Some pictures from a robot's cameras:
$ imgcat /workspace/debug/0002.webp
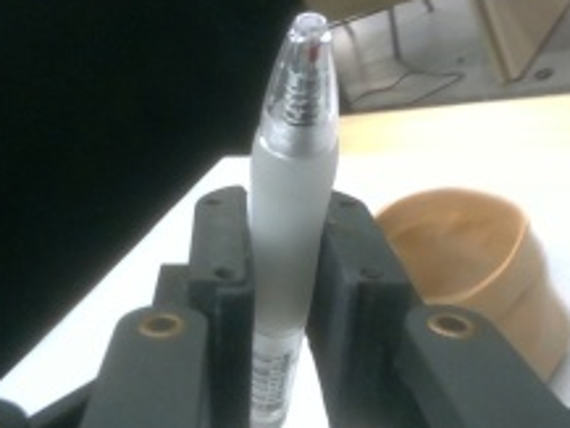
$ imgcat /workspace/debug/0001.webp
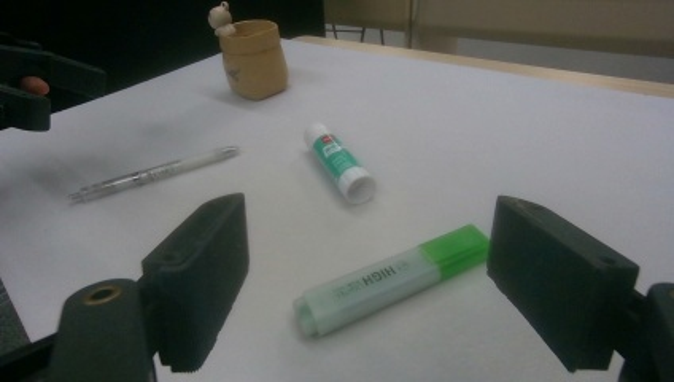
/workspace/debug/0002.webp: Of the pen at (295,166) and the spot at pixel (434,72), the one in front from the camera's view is the pen at (295,166).
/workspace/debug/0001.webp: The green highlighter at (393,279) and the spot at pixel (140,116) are 39.2 cm apart.
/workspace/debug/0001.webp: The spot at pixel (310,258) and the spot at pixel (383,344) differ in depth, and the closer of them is the spot at pixel (383,344).
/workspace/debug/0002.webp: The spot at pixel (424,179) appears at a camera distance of 42.9 cm.
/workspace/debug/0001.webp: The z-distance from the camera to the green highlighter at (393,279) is 19.0 cm.
